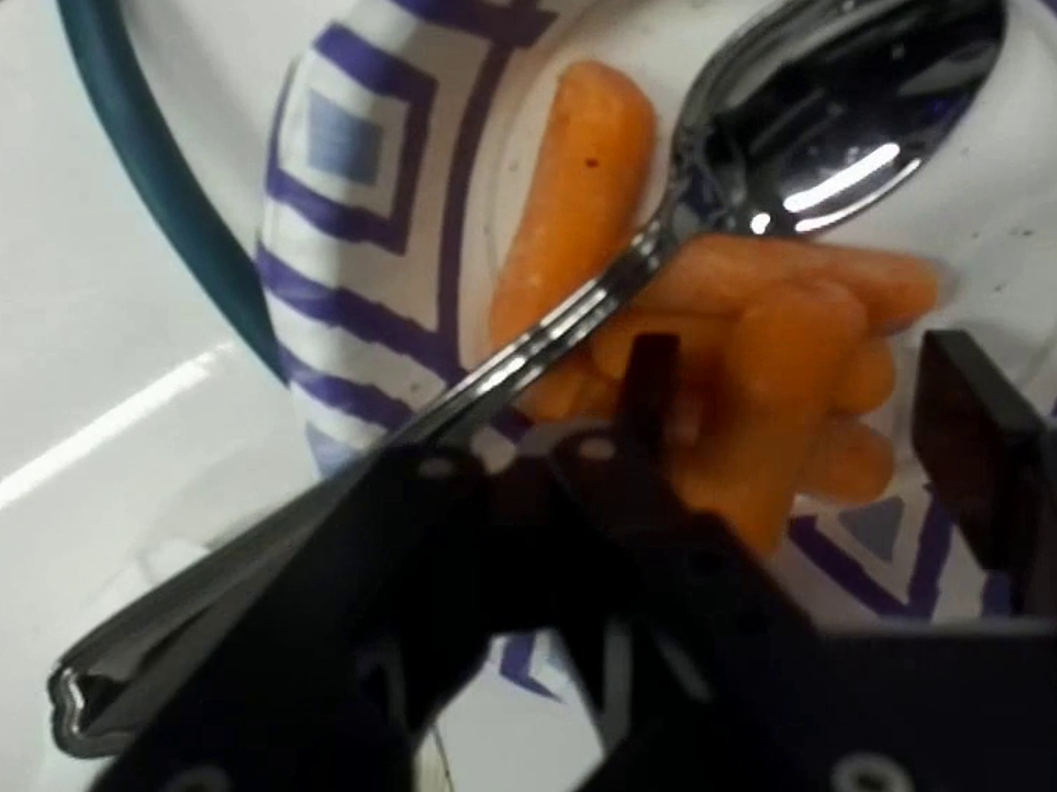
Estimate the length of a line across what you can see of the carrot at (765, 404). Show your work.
Actual span ≈ 1.7 cm
Opposite edges: (722, 387), (821, 428)
Apparent span = √((821 - 722)² + (428 - 387)²) = 107 px
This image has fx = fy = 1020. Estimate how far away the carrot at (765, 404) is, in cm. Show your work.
Distance = focal length · actual span / apparent span = 1020 · 1.7 / 107 = 16.2 cm
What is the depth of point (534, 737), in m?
0.21
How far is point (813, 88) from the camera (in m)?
0.15
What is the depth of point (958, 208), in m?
0.17
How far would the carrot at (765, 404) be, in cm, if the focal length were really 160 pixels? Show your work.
Distance = focal length · actual span / apparent span = 160 · 1.7 / 107 = 2.5 cm
